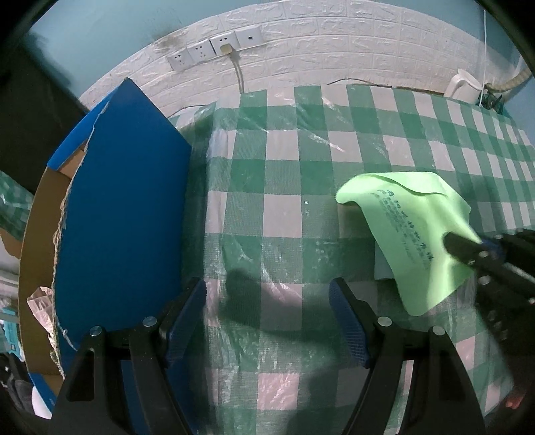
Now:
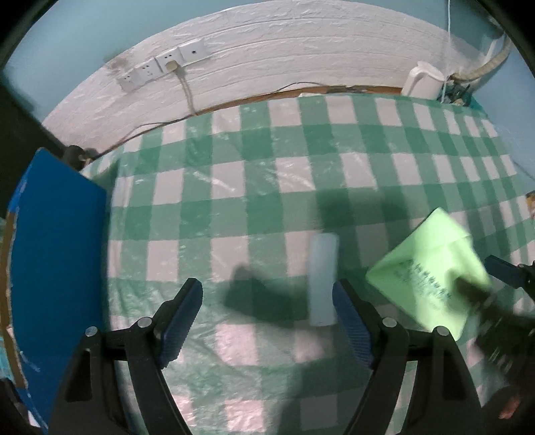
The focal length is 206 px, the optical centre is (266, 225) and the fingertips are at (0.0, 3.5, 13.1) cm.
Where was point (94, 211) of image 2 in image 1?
[180, 162]
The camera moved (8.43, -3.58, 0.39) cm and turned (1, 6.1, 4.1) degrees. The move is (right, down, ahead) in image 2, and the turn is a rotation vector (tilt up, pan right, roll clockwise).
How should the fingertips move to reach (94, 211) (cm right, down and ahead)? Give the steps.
Match in image 1: (180, 162)
Lens distortion: too large to triangulate
Depth ≈ 17.0 cm
Right of the camera ≈ -19.2 cm
Down from the camera ≈ -1.6 cm
Offset = (right, down, depth) - fingertips = (-19.2, -1.6, 17.0) - (0.0, 3.5, 13.1) = (-19.2, -5.1, 3.9) cm
Is that point where the fingertips would close? no
